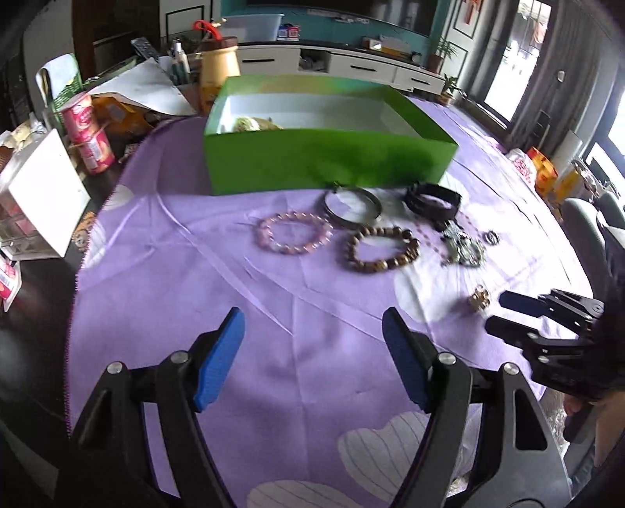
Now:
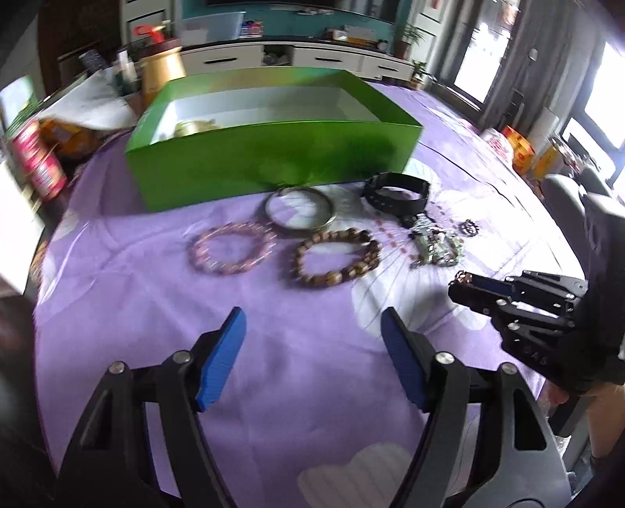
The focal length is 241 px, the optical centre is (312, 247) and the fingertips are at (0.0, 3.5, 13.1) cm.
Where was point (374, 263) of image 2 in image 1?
[413, 257]
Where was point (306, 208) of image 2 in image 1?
[358, 206]
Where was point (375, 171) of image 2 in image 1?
[415, 181]
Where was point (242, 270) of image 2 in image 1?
[303, 252]
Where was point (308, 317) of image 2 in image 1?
[358, 297]
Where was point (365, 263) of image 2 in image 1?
[406, 256]
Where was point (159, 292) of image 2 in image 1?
[224, 265]
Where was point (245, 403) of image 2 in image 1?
[300, 367]
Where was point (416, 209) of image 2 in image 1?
[448, 217]
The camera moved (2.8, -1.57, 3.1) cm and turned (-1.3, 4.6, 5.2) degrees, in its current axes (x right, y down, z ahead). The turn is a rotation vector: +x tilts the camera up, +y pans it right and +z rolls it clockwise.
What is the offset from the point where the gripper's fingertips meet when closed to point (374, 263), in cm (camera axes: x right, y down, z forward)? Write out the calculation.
In image 1: (413, 257)
Lens distortion: small
With the camera's turn undone = (413, 257) rotated by (1.3, -4.6, -5.2) degrees = (391, 243)
Disparity in y = 243 - 263 = -20 px
Pixels from centre = 243 - 247 = -4 px
Depth = (focal length * move down - pixels from centre * move ahead) / disparity = (241 * (-1.57) - (-4) * 3.1) / (-20) = (-378.37 - (-12.4)) / (-20) = -365.97 / (-20) = 18.3 cm
Right of the camera = (x - centre x) * depth / focal length = (374 - 312) * 18.3 / 241 = 4.7 cm
Down from the camera = (y - centre y) * depth / focal length = (263 - 247) * 18.3 / 241 = 1.2 cm
From the fingertips = (right, down, depth) - fingertips = (4.7, 1.2, 18.3) - (0.0, 3.5, 13.1) = (4.7, -2.3, 5.2) cm
If I closed now, would that point be between the fingertips? no
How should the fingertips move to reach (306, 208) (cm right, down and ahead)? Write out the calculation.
In image 1: (358, 206)
Lens distortion: small
With the camera's turn undone = (358, 206) rotated by (1.3, -4.6, -5.2) degrees = (334, 198)
Disparity in x = 334 - 306 = 28 px
Pixels from centre = 334 - 312 = 22 px
Depth = (focal length * move right - pixels from centre * move ahead) / disparity = (241 * 2.8 - 22 * 3.1) / 28 = (674.8 - 68.2) / 28 = 606.6 / 28 = 21.7 cm
Right of the camera = (x - centre x) * depth / focal length = (306 - 312) * 21.7 / 241 = -0.5 cm
Down from the camera = (y - centre y) * depth / focal length = (208 - 247) * 21.7 / 241 = -3.5 cm
From the fingertips = (right, down, depth) - fingertips = (-0.5, -3.5, 21.7) - (0.0, 3.5, 13.1) = (-0.5, -7.0, 8.6) cm
If I closed now, would that point be between the fingertips? no
